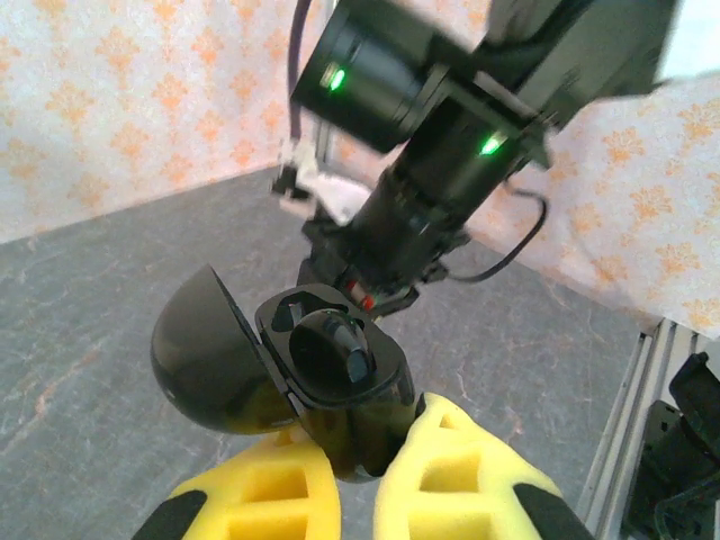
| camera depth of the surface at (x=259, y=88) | 799 mm. |
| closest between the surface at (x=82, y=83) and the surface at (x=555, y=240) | The surface at (x=82, y=83). |
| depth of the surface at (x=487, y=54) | 206 mm. |
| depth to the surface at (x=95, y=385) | 427 mm. |
